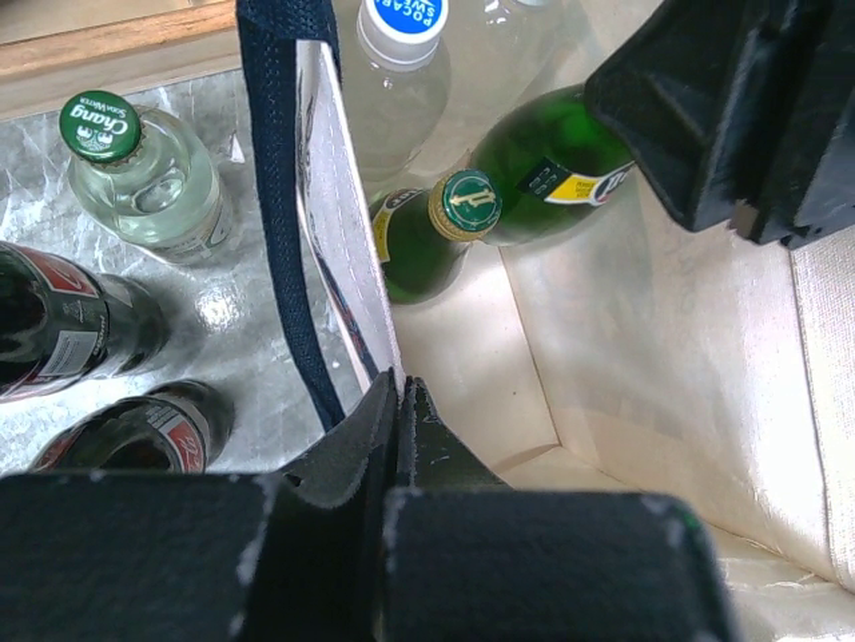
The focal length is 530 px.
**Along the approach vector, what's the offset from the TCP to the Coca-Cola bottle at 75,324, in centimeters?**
4.4 cm

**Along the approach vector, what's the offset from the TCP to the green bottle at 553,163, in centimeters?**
11.8 cm

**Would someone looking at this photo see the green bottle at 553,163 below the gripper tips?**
no

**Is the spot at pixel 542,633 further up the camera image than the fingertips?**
no

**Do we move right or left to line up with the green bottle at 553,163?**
right

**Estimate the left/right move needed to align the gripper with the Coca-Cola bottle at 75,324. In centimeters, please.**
left 12.9 cm

